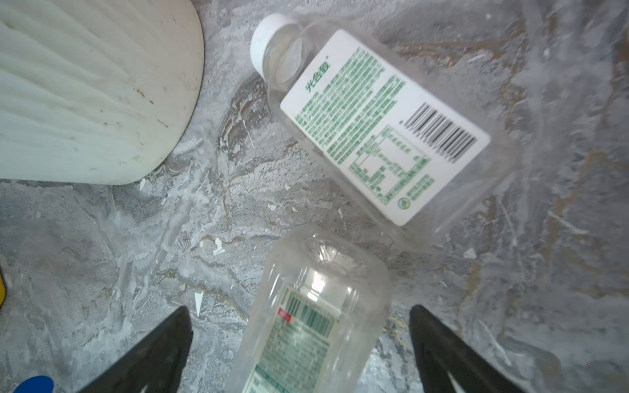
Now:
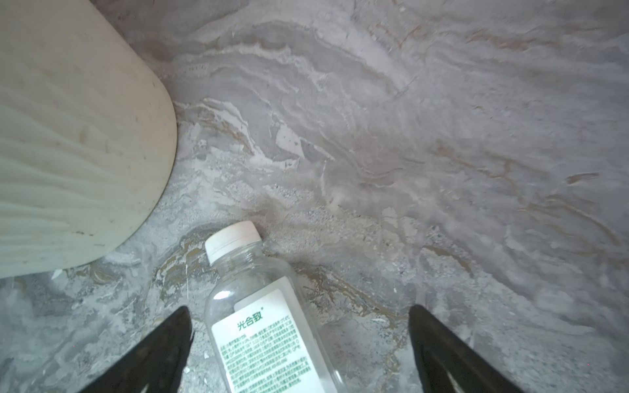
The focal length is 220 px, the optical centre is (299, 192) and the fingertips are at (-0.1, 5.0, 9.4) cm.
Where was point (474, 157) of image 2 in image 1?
out of view
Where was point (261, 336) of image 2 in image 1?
[335, 84]
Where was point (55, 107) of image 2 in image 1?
out of view
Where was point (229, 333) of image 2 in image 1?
[300, 100]
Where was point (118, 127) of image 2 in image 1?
out of view
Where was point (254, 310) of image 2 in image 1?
[319, 62]
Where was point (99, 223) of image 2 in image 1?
[154, 87]
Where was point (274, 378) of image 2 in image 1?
[364, 116]
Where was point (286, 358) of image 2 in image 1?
[372, 90]
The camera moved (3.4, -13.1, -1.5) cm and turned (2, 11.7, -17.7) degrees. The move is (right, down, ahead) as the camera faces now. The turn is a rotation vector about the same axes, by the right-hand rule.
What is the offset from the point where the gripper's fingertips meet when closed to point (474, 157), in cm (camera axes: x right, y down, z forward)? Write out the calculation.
Match in image 1: out of view, so can't triangulate
Depth ≈ 18.5 cm
Right of the camera ≈ 14.9 cm
Down from the camera ≈ -2.8 cm
Offset = (right, down, depth) − fingertips = (14.9, -2.8, 18.5) − (-0.1, 5.0, 9.4) = (15.0, -7.8, 9.1) cm
If I closed now, would that point be between the fingertips? no
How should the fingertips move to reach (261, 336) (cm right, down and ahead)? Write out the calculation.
Match in image 1: (335, 84)
Lens distortion: small
Corrected for the turn = (335, 84) rotated by (-2, -11.7, 17.7) degrees = (319, 105)
Disparity in y = 105 − 336 = -231 px
Pixels from centre = 105 − 192 = -87 px
Depth = (focal length × move down − pixels from centre × move ahead) ÷ disparity = (220 × (-13.1) − (-87) × (-1.5)) ÷ (-231) = (-2882 − 130.5) ÷ (-231) = -3012.5 ÷ (-231) = 13.0 cm
Right of the camera ≈ -2.2 cm
Down from the camera ≈ 8.0 cm
Offset = (right, down, depth) − fingertips = (-2.2, 8.0, 13.0) − (-0.1, 5.0, 9.4) = (-2.1, 3.0, 3.6) cm
If I closed now, would that point be between the fingertips? no
